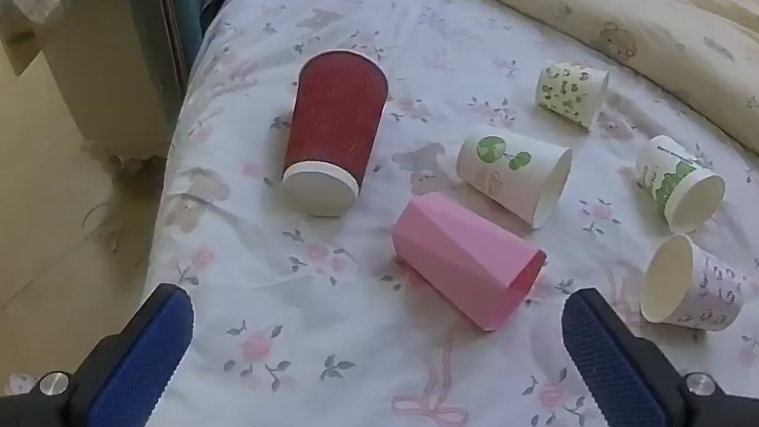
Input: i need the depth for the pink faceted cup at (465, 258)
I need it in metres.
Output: 0.265 m
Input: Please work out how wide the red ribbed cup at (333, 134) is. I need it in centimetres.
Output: 7.1 cm
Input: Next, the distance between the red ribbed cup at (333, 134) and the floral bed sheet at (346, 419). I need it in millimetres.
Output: 206 mm
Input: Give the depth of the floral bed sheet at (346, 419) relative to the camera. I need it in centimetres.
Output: 23.1 cm
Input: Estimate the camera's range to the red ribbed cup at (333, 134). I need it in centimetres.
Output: 33.8 cm
